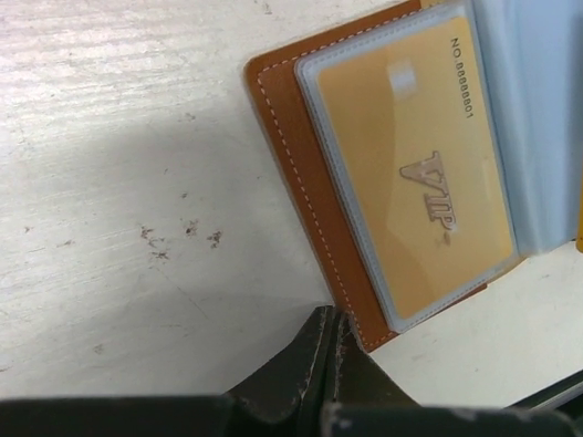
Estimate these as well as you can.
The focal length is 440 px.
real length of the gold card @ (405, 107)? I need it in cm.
Roughly 8.9 cm.
